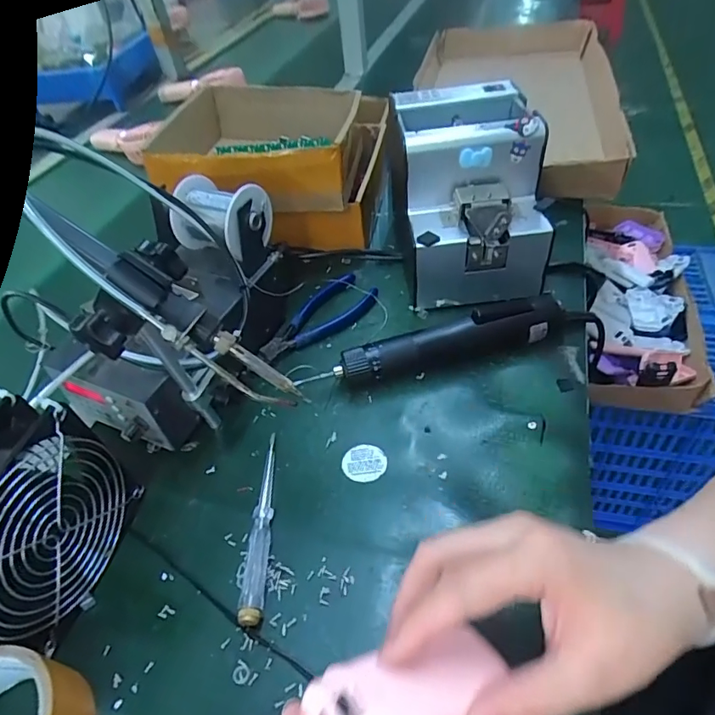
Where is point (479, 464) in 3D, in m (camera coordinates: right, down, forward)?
(0.092, 0.081, 0.373)

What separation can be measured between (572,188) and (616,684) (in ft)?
1.762

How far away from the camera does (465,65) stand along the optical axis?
1015mm

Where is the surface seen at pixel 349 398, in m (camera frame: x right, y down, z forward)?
(-0.007, 0.036, 0.431)

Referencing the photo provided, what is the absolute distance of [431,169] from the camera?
0.488m

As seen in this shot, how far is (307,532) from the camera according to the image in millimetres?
349

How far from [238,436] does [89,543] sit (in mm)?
130

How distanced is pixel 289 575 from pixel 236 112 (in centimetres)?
54.3

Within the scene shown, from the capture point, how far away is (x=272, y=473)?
0.381 metres

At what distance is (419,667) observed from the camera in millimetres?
223

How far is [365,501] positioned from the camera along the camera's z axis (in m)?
0.358

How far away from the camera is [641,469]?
90.7cm

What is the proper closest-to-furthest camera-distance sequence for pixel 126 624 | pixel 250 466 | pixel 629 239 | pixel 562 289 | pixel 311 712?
pixel 311 712 < pixel 126 624 < pixel 250 466 < pixel 562 289 < pixel 629 239

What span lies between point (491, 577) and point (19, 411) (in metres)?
0.290

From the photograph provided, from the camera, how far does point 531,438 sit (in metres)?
0.381

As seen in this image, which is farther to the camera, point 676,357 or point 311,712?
point 676,357

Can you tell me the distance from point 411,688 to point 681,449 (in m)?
0.815

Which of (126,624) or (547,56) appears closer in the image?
(126,624)

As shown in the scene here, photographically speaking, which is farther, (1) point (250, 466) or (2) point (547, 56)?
(2) point (547, 56)

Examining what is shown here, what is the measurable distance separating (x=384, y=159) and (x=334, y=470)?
0.393 m

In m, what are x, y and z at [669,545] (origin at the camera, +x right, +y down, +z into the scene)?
(0.161, 0.097, 0.254)

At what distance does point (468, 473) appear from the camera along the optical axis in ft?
1.213

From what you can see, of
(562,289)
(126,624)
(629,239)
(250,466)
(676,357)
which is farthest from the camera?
(629,239)
